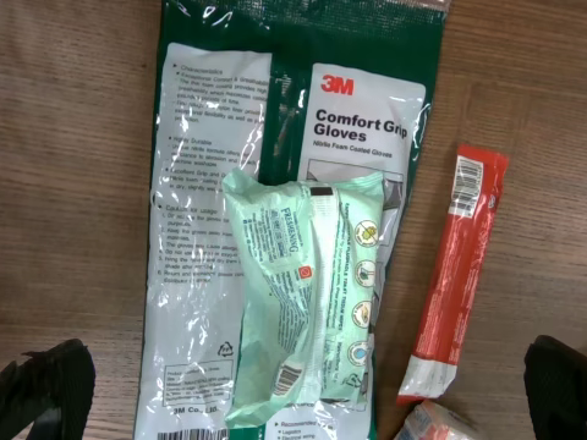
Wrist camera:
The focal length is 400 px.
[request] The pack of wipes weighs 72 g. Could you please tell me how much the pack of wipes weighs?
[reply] 72 g
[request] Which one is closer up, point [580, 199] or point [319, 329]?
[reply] Point [319, 329]
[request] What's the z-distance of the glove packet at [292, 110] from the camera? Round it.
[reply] 0.20 metres
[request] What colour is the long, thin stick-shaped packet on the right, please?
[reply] Mostly red
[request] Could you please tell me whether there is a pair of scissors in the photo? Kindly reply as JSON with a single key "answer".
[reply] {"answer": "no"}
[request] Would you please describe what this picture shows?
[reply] A green and white packet of 3M Comfort Grip Gloves lies on a brown wood-grain surface with a pale green pack of wipes on top of it, a slim red packet to the right, part of another item at the bottom edge, and dark gripper fingertips at both sides.
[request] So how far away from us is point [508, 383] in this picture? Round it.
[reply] 0.24 metres
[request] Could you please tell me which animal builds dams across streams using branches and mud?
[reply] The beaver
